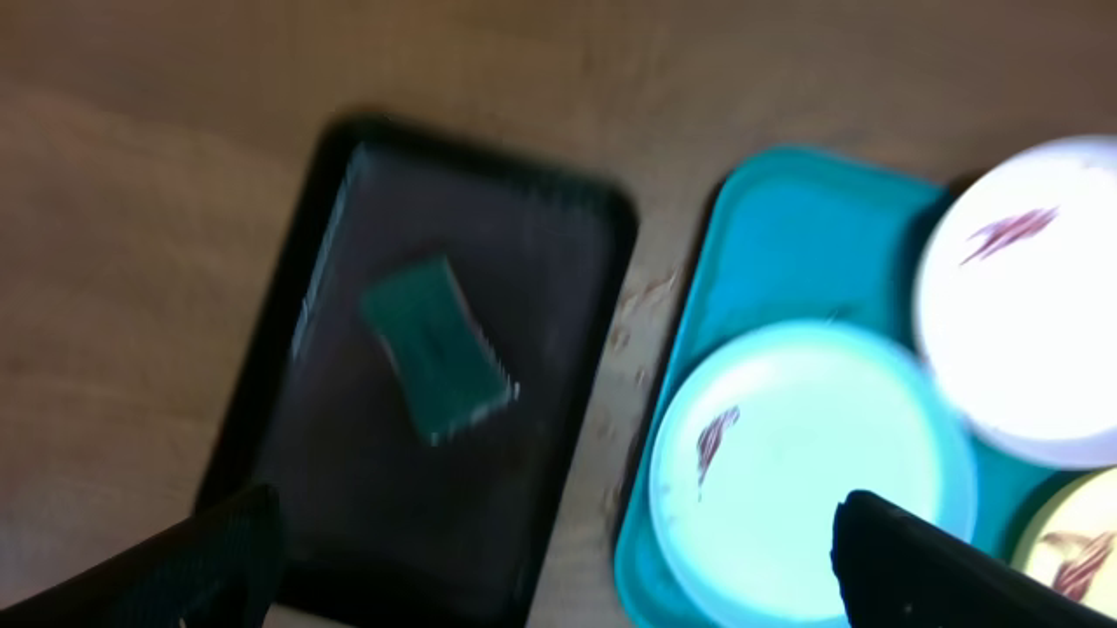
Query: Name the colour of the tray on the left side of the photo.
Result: The tray on the left is black.
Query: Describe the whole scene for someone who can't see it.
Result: Two trays sit on a brown wooden surface, seen from above between dark gripper fingers. The dark tray on the left holds a small green sponge-like item, and the teal tray on the right has several pale round plates with purplish or brownish markings on and around it. The picture is rather blurry.
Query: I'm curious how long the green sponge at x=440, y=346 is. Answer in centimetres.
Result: From one end to the other, the green sponge at x=440, y=346 is roughly 10.4 cm.
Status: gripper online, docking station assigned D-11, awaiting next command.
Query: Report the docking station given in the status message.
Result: D-11
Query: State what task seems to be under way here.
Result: The gripper seems to be sorting or moving tableware and a small item between two trays, though the exact goal isn't clear.
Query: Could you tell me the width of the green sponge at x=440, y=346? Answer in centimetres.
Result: The real width of the green sponge at x=440, y=346 is roughly 5.7 cm.
